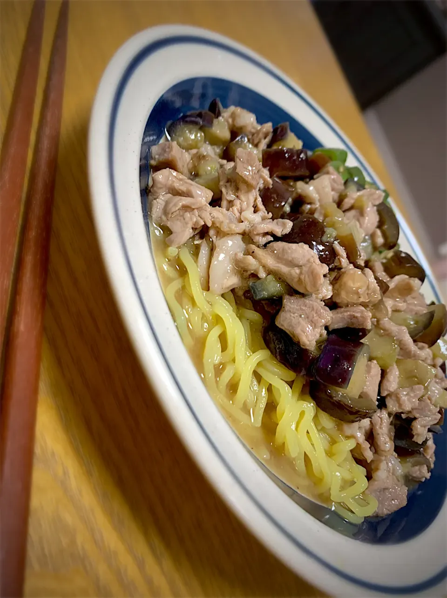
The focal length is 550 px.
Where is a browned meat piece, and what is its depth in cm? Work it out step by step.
Location: (292, 265)
Edges: (248, 245), (322, 280)
Span in the image = √((322 - 248)² + (280 - 245)²) = 82 px
True span ≈ 3.4 cm
Distance from the camera = focal length · true span / span in the image = 550 · 3.4 / 82 = 22.8 cm
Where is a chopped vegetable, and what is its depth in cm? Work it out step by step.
Location: (341, 403)
Edges: (309, 391), (373, 414)
Span in the image = √((373 - 309)² + (414 - 391)²) = 68 px
True span ≈ 2.9 cm
Distance from the camera = focal length · true span / span in the image = 550 · 2.9 / 68 = 23.5 cm
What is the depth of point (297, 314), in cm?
22.4
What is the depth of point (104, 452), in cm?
19.8
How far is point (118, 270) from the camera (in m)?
0.177
